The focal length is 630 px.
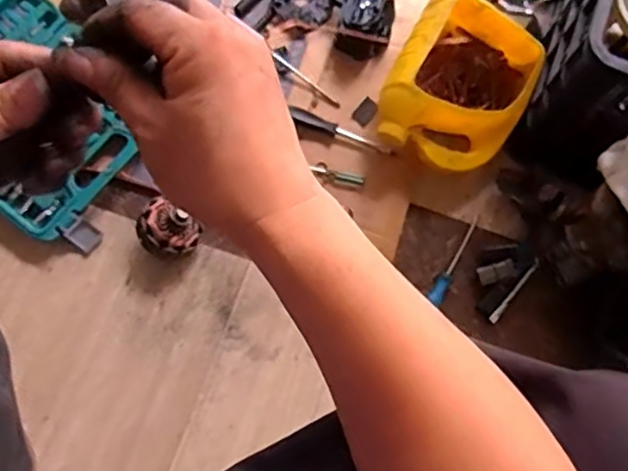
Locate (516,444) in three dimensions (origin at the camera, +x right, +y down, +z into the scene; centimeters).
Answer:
(8.3, 8.5, 25.3)

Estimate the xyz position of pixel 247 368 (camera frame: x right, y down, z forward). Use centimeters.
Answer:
(-8.2, 16.8, 81.0)

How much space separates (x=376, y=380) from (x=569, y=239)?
0.635 m

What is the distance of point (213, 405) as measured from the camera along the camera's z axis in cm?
79.9

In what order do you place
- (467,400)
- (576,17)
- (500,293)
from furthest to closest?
(500,293)
(576,17)
(467,400)

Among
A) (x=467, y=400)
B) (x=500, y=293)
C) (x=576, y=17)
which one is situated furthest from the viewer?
(x=500, y=293)

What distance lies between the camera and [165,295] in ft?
2.733

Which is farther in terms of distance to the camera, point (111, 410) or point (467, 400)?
point (111, 410)

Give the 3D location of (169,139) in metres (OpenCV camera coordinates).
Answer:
(-0.062, -0.042, 0.276)

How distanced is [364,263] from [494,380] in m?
0.075

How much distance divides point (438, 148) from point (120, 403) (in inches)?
20.45

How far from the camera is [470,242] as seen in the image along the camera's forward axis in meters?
0.869

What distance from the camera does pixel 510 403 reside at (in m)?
0.263

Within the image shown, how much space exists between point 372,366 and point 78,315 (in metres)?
0.645

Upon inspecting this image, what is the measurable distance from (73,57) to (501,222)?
27.55 inches

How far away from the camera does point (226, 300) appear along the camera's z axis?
831 millimetres

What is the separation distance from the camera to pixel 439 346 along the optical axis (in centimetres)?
26.5

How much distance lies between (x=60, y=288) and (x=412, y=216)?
0.472 meters

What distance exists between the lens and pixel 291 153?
0.937 feet

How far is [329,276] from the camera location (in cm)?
26.8

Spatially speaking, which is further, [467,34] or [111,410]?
[467,34]

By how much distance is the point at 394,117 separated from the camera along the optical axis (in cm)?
80.7
